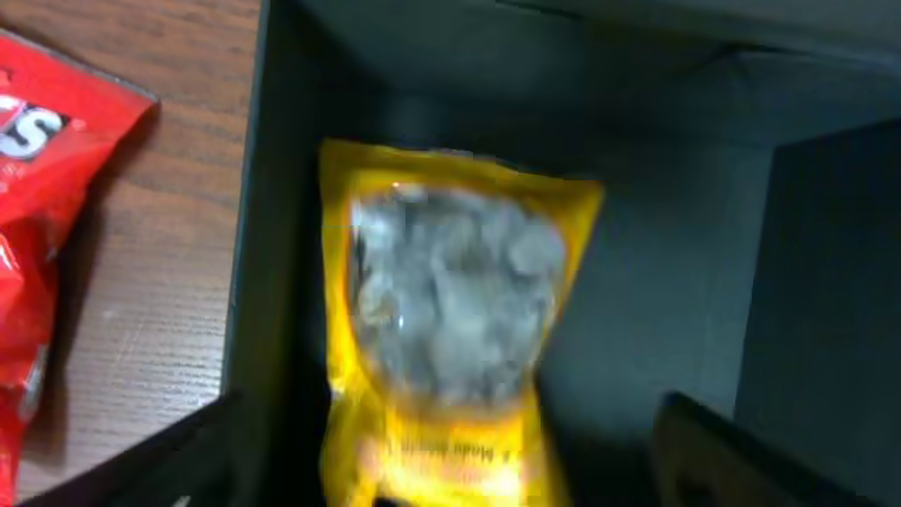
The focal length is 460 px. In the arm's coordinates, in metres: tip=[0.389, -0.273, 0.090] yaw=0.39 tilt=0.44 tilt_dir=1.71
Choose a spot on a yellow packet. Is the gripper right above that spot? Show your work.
Yellow packet: at (451, 310)
Going straight down, the gripper lands at: (431, 350)
Error right in the picture ≈ 0.006 m
Error up in the picture ≈ 0.013 m
Picture right, in the arm's axes = (cos(yaw), sin(yaw)) = (cos(0.39), sin(0.39)) = (0.925, 0.380)
Picture up, in the arm's axes = (-sin(yaw), cos(yaw)) = (-0.380, 0.925)
Move = error right · picture right + error up · picture up = 0.006 · (0.925, 0.380) + 0.013 · (-0.380, 0.925) = (0.001, 0.014) m
New position = tip + move = (0.389, -0.273) + (0.001, 0.014) = (0.390, -0.259) m
Distance to move = √(0.001² + 0.014²) = 0.014 m
Lined up (within 0.02 m)? 0.014 < 0.02, so yes
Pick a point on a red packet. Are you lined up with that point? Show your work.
Red packet: at (41, 211)
Going straight down, the gripper lands at: (431, 350)
Error right in the picture ≈ -0.133 m
Error up in the picture ≈ 0.044 m
Picture right, in the arm's axes = (cos(yaw), sin(yaw)) = (cos(0.39), sin(0.39)) = (0.925, 0.380)
Picture up, in the arm's axes = (-sin(yaw), cos(yaw)) = (-0.380, 0.925)
Move = error right · picture right + error up · picture up = -0.133 · (0.925, 0.380) + 0.044 · (-0.380, 0.925) = (-0.140, -0.010) m
New position = tip + move = (0.389, -0.273) + (-0.140, -0.010) = (0.249, -0.283) m
Distance to move = √((-0.140)² + (-0.010)²) = 0.140 m
Lined up (within 0.02 m)? 0.140 ≥ 0.02, so no
